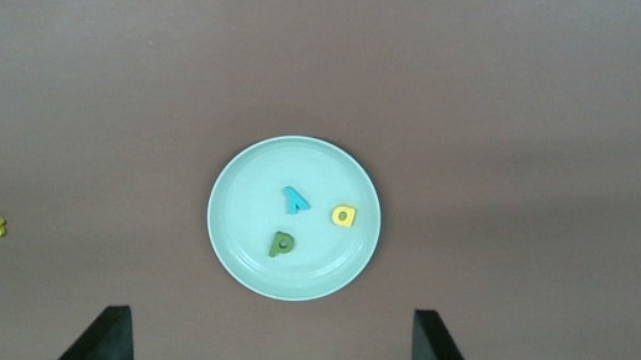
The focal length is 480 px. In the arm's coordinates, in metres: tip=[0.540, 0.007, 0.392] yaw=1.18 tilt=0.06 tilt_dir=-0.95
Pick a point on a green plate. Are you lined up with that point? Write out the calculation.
Green plate: at (293, 218)
Going straight down, the gripper lands at: (305, 144)
Gap right in the image ≈ -0.015 m
Gap up in the image ≈ -0.092 m
Image right, in the arm's axes = (cos(yaw), sin(yaw)) = (cos(1.18), sin(1.18)) = (0.381, 0.925)
Image up, in the arm's axes = (-sin(yaw), cos(yaw)) = (-0.925, 0.381)
Move = gap right * image right + gap up * image up = -0.015 * (0.381, 0.925) + (-0.092) * (-0.925, 0.381) = (0.079, -0.049) m
Target = tip + move = (0.540, 0.007) + (0.079, -0.049) = (0.619, -0.042) m
Length of the move = sqrt(0.079^2 + (-0.049)^2) = 0.093 m
Lined up (within 0.02 m)? 0.093 >= 0.02, so no
